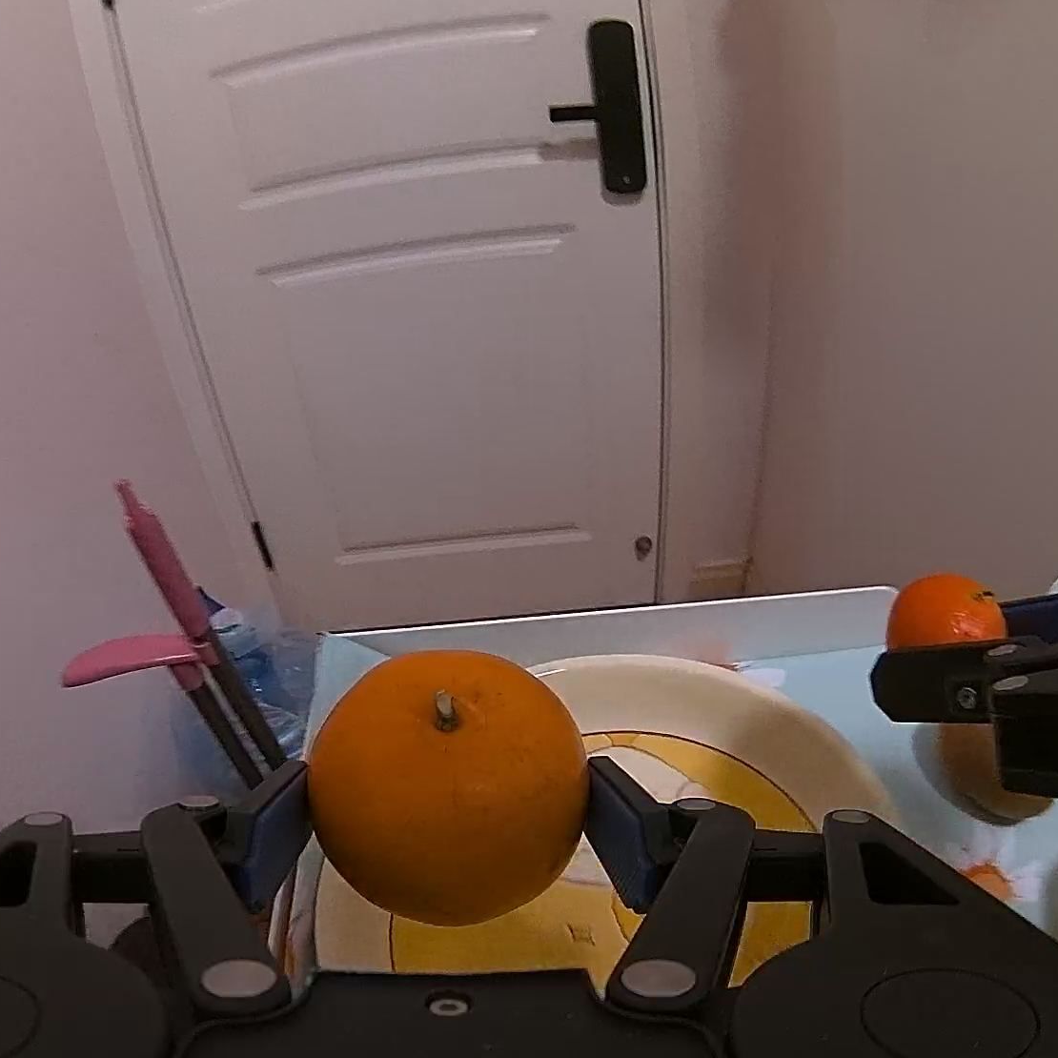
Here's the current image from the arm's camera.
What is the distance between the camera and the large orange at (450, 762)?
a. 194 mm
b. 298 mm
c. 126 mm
c. 126 mm
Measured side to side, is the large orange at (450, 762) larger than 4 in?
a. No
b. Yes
a. No
